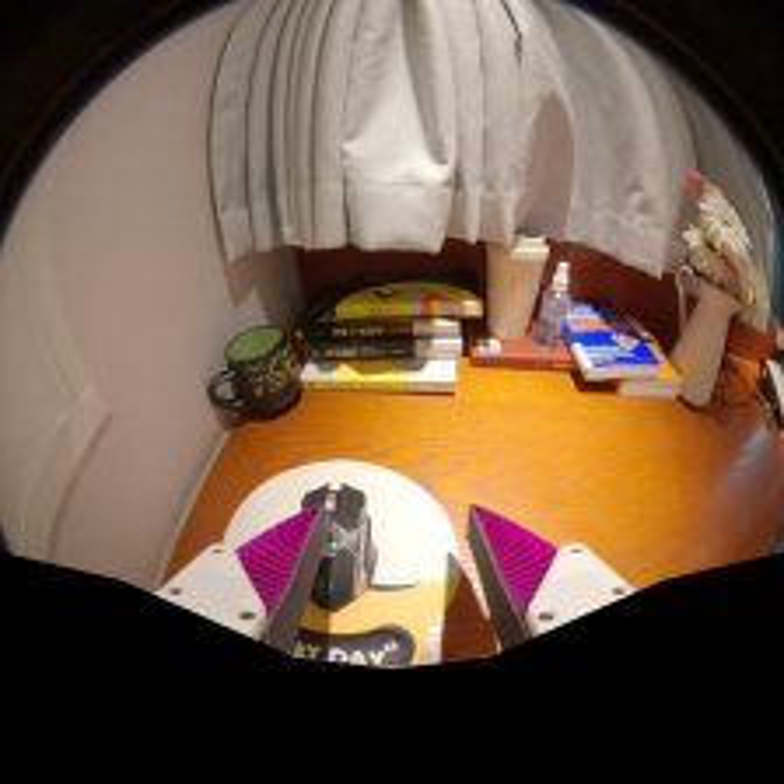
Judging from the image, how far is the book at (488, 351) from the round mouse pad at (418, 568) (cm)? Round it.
31
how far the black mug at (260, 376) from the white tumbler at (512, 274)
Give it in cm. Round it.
35
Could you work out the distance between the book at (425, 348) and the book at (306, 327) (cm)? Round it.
18
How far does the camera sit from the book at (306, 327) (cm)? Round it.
43
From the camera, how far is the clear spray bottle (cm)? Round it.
38
